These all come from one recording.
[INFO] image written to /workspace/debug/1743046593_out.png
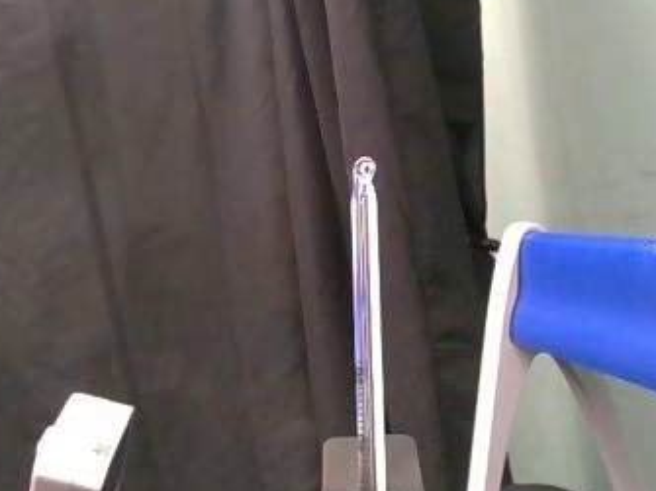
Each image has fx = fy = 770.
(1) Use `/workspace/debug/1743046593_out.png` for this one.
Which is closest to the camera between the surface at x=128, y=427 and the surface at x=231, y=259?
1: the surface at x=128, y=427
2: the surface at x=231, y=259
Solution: 1
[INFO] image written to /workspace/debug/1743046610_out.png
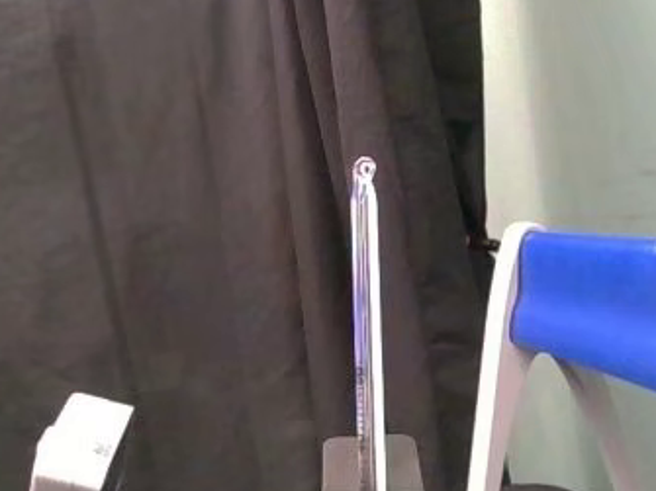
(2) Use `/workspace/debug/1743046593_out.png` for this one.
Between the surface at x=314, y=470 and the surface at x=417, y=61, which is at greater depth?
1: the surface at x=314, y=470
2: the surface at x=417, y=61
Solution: 1
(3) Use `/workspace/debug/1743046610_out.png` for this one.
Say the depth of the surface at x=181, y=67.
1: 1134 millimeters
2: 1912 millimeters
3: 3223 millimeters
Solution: 1
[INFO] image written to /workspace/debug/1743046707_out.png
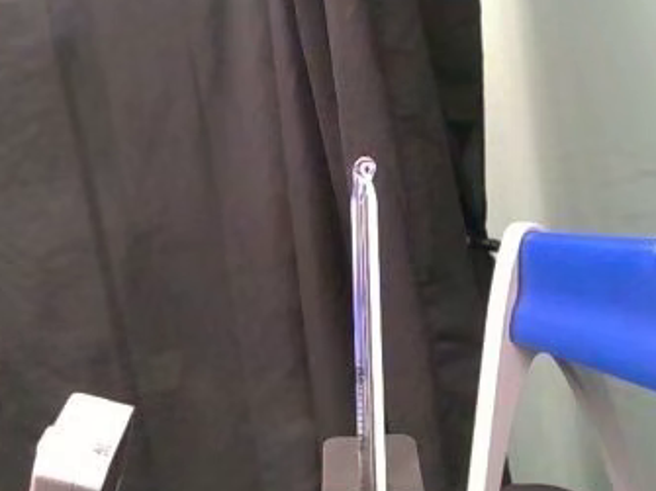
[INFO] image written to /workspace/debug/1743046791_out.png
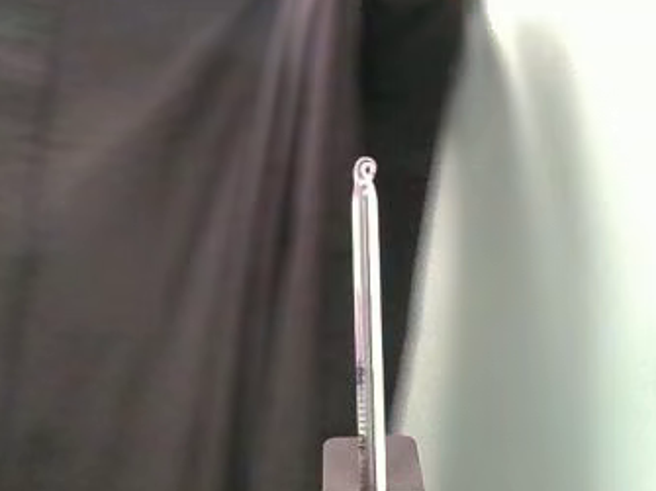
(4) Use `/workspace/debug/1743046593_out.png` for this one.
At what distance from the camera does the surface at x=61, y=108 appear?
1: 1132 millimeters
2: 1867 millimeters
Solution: 1
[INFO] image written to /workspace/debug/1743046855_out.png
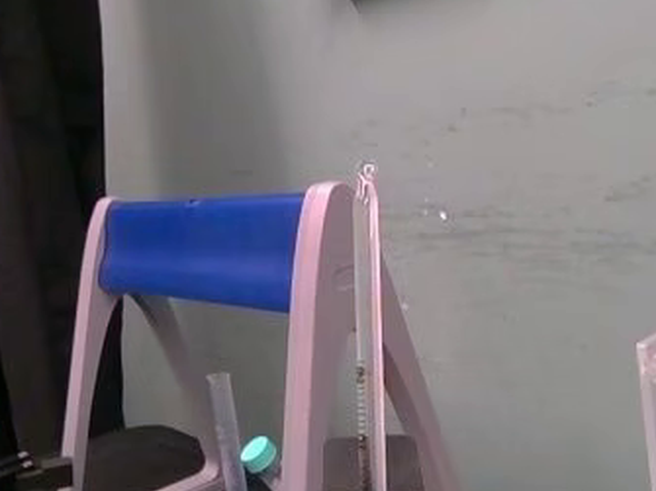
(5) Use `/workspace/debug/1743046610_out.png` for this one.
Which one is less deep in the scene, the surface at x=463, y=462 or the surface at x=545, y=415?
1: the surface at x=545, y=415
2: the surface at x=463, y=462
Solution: 2
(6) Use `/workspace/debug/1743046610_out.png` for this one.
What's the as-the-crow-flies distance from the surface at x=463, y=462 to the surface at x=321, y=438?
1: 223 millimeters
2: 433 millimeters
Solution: 1
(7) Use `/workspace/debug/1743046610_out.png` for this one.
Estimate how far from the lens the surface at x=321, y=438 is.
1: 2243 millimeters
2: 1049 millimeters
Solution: 2
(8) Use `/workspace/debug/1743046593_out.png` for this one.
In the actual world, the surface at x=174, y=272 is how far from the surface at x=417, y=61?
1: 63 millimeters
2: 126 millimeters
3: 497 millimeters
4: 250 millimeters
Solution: 3
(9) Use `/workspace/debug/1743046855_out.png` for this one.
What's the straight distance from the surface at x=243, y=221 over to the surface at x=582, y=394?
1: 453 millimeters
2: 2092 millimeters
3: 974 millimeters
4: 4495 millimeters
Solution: 1
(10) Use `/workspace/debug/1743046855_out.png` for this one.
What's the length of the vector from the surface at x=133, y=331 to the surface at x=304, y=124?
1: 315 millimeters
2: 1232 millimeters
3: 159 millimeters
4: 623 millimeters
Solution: 4
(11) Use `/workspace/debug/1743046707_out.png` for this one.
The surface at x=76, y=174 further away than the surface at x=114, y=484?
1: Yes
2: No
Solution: 1
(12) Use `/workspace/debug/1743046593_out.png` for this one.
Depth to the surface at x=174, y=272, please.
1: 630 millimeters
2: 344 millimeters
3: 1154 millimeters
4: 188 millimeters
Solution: 3
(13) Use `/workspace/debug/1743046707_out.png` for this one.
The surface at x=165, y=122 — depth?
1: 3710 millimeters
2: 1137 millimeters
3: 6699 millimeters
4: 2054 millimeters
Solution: 2
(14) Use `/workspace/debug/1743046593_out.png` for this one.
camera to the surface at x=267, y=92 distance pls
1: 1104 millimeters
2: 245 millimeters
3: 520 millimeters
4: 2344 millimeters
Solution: 1
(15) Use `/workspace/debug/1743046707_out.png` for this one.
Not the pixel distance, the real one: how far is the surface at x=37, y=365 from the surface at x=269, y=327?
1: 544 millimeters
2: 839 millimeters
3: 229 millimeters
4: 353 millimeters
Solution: 4
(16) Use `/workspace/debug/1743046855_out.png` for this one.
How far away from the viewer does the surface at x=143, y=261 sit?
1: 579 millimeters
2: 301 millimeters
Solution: 1
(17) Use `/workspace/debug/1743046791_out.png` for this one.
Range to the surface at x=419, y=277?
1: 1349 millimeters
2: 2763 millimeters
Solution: 1
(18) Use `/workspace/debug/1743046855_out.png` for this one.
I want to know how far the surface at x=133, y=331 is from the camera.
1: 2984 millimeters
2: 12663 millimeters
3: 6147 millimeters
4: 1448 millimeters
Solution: 4
